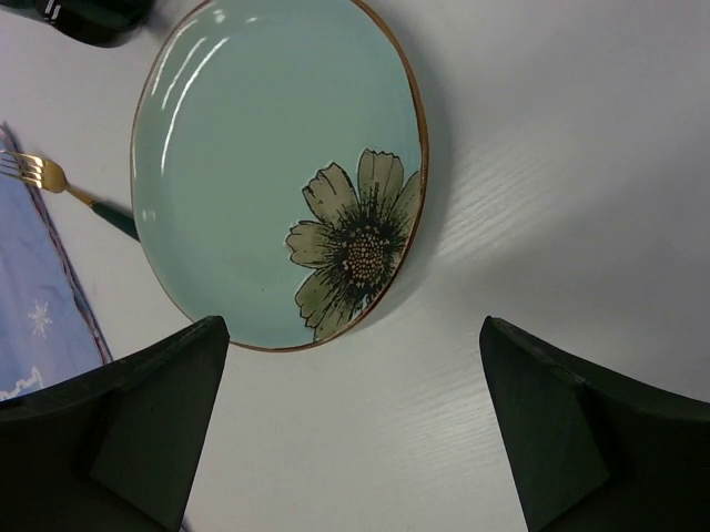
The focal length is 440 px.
Along where the gripper points, the separation between its tips and the plate at column 280, row 152 is 131 millimetres.
The lateral offset of the plate at column 280, row 152 from the gripper fingertips is 42 millimetres to the left.
From the end effector fingertips to the cloth at column 52, row 343 it is 349 millimetres.
The approach depth from the fingertips to the gold fork at column 40, row 172 is about 206 millimetres.
For the fingers to line up with the gold fork at column 40, row 172, the hand should shift 257 millimetres to the left.
